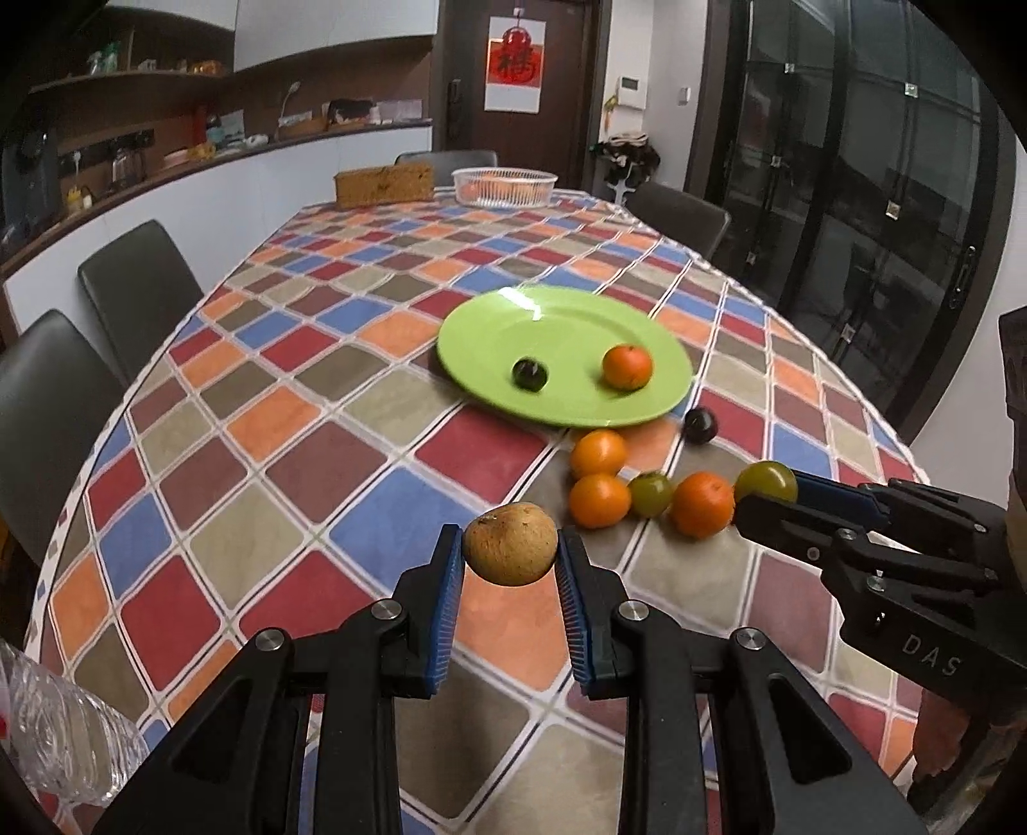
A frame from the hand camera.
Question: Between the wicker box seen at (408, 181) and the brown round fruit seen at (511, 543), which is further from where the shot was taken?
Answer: wicker box

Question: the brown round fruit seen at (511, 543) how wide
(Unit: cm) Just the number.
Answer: 2.8

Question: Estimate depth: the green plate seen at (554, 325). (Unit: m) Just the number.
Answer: 0.374

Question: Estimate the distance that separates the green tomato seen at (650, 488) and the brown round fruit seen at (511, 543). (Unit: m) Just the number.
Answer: 0.135

